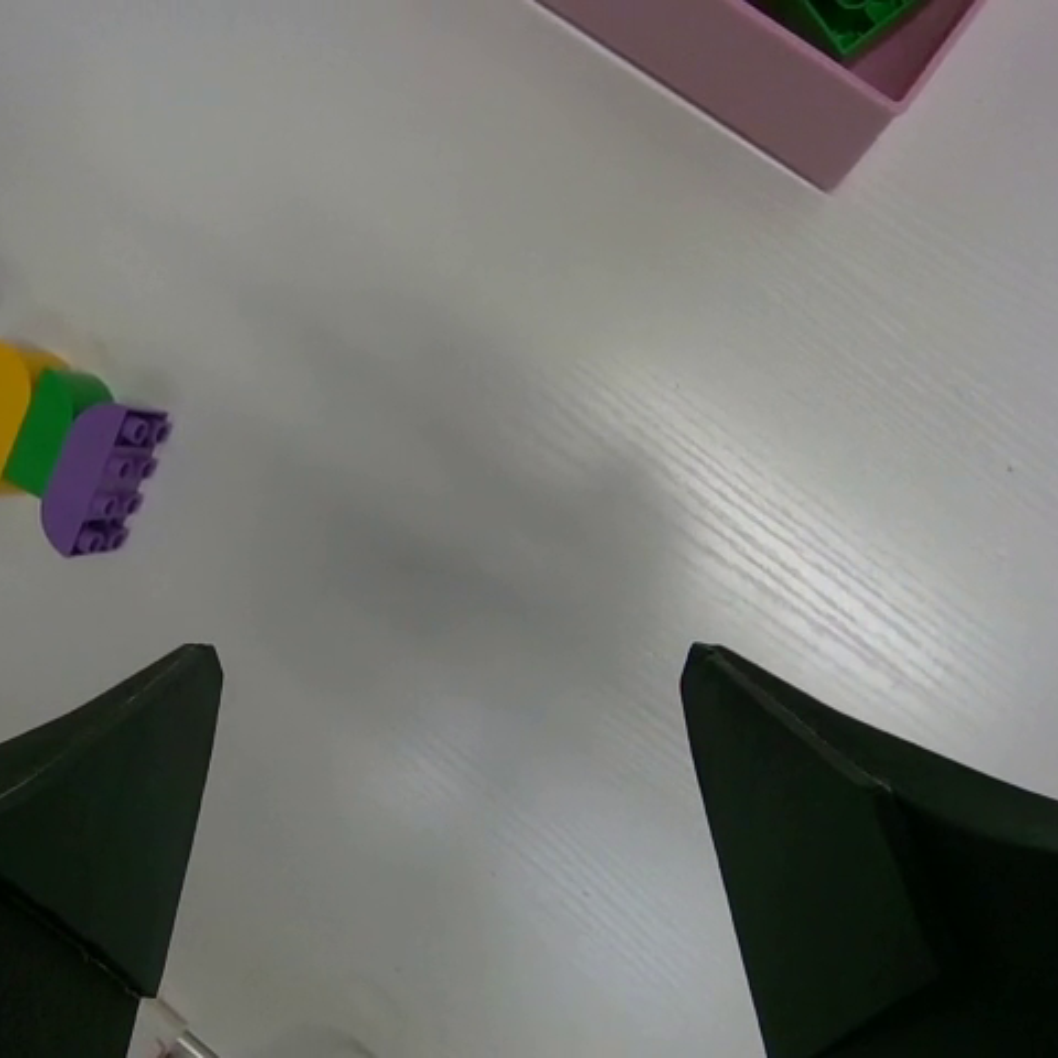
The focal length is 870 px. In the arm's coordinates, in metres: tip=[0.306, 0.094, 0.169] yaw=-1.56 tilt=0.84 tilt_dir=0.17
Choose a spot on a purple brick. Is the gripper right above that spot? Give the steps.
Purple brick: pixel (113, 439)
Going straight down, the gripper lands at: (538, 581)
Gap right in the image ≈ -0.156 m
Gap up in the image ≈ 0.055 m
Image right, in the arm's axes = (cos(yaw), sin(yaw)) = (cos(-1.56), sin(-1.56)) = (0.011, -1.000)
Image up, in the arm's axes = (-sin(yaw), cos(yaw)) = (1.000, 0.011)
Move = gap right × image right + gap up × image up = -0.156 × (0.011, -1.000) + 0.055 × (1.000, 0.011) = (0.053, 0.157) m
Goal = tip + move = (0.306, 0.094) + (0.053, 0.157) = (0.359, 0.251) m
Distance to move = √(0.053² + 0.157²) = 0.166 m
Lined up (within 0.02 m)? 0.166 ≥ 0.02, so no
